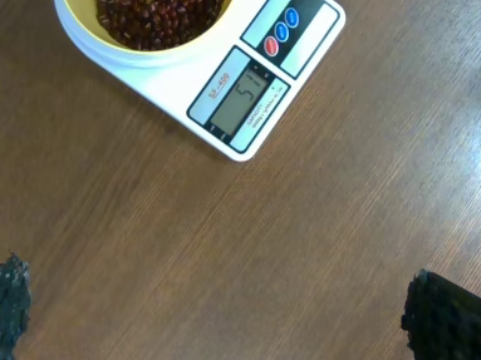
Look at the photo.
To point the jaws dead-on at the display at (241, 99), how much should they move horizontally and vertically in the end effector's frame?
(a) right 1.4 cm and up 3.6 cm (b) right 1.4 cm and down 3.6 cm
(b) right 1.4 cm and down 3.6 cm
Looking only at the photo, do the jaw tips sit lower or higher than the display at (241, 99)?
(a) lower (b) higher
(a) lower
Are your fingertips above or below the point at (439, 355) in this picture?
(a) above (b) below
(a) above
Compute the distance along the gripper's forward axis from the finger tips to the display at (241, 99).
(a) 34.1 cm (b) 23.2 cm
(b) 23.2 cm
